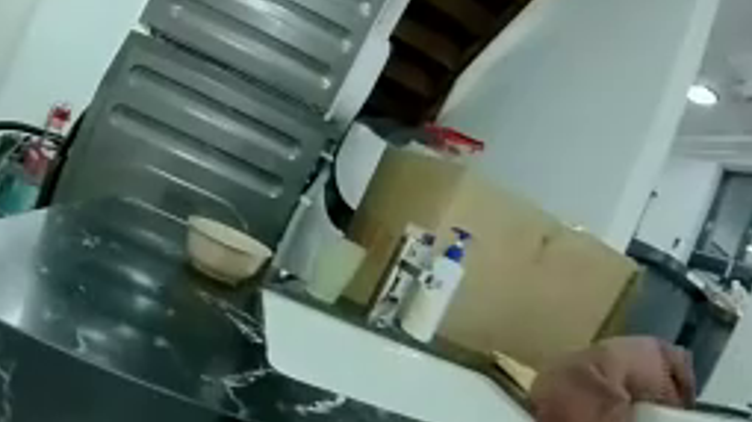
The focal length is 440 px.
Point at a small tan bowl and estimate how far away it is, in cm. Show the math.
Position in the image: (228, 249)
Endpoints: (188, 237), (256, 271)
Span in pixels = √((256 − 188)² + (271 − 237)²) = 76 px
Physical span ≈ 9.6 cm
Depth = focal length × physical span ÷ span in pixels = 440 × 9.6 ÷ 76 = 55.6 cm
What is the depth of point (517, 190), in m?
1.66
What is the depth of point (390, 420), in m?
0.38
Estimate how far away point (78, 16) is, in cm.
273.0
